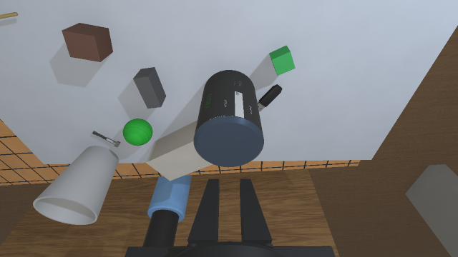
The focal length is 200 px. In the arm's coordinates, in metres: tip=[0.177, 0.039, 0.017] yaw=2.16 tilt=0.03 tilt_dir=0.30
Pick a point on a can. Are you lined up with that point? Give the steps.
Can: pixel (229, 121)
Going straight down, the gripper lands at: (229, 125)
Offset right in the image ≈ 0.000 m
Offset up in the image ≈ 0.004 m
Image right, in the arm's axes = (cos(yaw), sin(yaw)) = (cos(2.16), sin(2.16)) = (-0.556, 0.831)
Image up, in the arm's axes = (-sin(yaw), cos(yaw)) = (-0.831, -0.556)
Move = offset right × image right + offset up × image up = 0.000 × (-0.556, 0.831) + 0.004 × (-0.831, -0.556) = (-0.003, -0.002) m
Goal = tip + move = (0.177, 0.039) + (-0.003, -0.002) = (0.174, 0.037) m
Distance to move = √((-0.003)² + (-0.002)²) = 0.004 m
Lined up (within 0.02 m)? 0.004 < 0.02, so yes
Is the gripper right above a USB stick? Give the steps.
USB stick: pixel (269, 97)
Going straight down, the gripper lands at: (229, 125)
Offset right in the image ≈ 0.056 m
Offset up in the image ≈ -0.033 m, after correcting for the viewing angle (in raw pixels, the point is above the landing spot)
Image right, in the arm's axes = (cos(yaw), sin(yaw)) = (cos(2.16), sin(2.16)) = (-0.556, 0.831)
Image up, in the arm's axes = (-sin(yaw), cos(yaw)) = (-0.831, -0.556)
Move = offset right × image right + offset up × image up = 0.056 × (-0.556, 0.831) + (-0.033) × (-0.831, -0.556) = (-0.004, 0.065) m
Goal = tip + move = (0.177, 0.039) + (-0.004, 0.065) = (0.173, 0.104) m
Distance to move = √((-0.004)² + 0.065²) = 0.065 m
Lined up (within 0.02 m)? 0.065 ≥ 0.02, so no
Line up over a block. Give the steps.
Block: pixel (282, 60)
Going straight down, the gripper lands at: (229, 125)
Offset right in the image ≈ 0.062 m
Offset up in the image ≈ 0.027 m
Image right, in the arm's axes = (cos(yaw), sin(yaw)) = (cos(2.16), sin(2.16)) = (-0.556, 0.831)
Image up, in the arm's axes = (-sin(yaw), cos(yaw)) = (-0.831, -0.556)
Move = offset right × image right + offset up × image up = 0.062 × (-0.556, 0.831) + 0.027 × (-0.831, -0.556) = (-0.057, 0.037) m
Goal = tip + move = (0.177, 0.039) + (-0.057, 0.037) = (0.120, 0.076) m
Distance to move = √((-0.057)² + 0.037²) = 0.068 m
Lined up already (within 0.02 m)? 0.068 ≥ 0.02, so no
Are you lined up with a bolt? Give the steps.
Bolt: pixel (107, 139)
Going straight down, the gripper lands at: (229, 125)
Offset right in the image ≈ -0.210 m
Offset up in the image ≈ -0.117 m
Image right, in the arm's axes = (cos(yaw), sin(yaw)) = (cos(2.16), sin(2.16)) = (-0.556, 0.831)
Image up, in the arm's axes = (-sin(yaw), cos(yaw)) = (-0.831, -0.556)
Move = offset right × image right + offset up × image up = -0.210 × (-0.556, 0.831) + (-0.117) × (-0.831, -0.556) = (0.214, -0.109) m
Goal = tip + move = (0.177, 0.039) + (0.214, -0.109) = (0.391, -0.070) m
Distance to move = √(0.214² + (-0.109)²) = 0.240 m
Lined up (within 0.02 m)? 0.240 ≥ 0.02, so no
